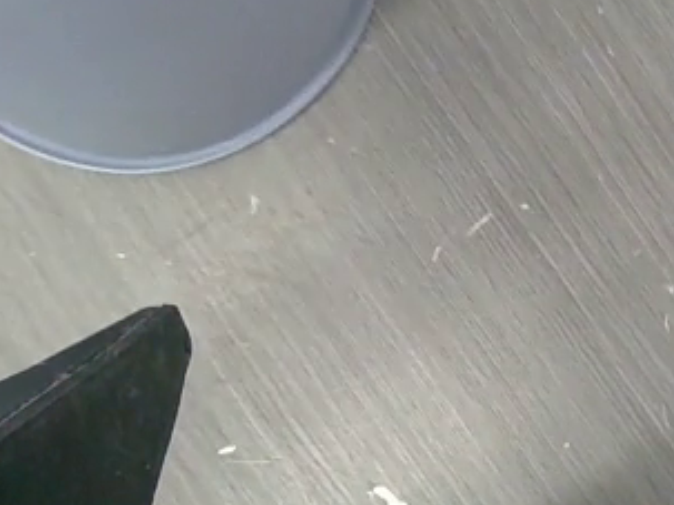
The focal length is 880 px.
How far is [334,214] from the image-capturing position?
17.59 inches

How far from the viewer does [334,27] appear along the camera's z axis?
415 millimetres

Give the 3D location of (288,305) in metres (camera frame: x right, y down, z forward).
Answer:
(-0.024, 0.027, 0.450)

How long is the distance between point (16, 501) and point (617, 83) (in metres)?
0.397

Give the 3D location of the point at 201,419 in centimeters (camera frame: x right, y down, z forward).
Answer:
(-6.7, 8.4, 45.5)

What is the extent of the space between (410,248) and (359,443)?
10.3 centimetres

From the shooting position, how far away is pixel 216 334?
453 millimetres

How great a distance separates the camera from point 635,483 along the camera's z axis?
1.451 ft

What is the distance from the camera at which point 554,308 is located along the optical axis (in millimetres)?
441

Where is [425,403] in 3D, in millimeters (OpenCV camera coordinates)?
(46, 77, 448)

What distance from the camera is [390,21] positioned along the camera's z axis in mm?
441

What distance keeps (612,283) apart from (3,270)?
0.308 meters

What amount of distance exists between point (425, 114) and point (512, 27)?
63 millimetres

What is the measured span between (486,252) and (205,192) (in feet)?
0.475

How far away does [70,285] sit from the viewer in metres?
0.456

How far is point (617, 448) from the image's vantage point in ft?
1.451

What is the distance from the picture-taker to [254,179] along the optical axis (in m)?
0.448

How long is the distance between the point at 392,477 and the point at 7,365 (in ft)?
0.659
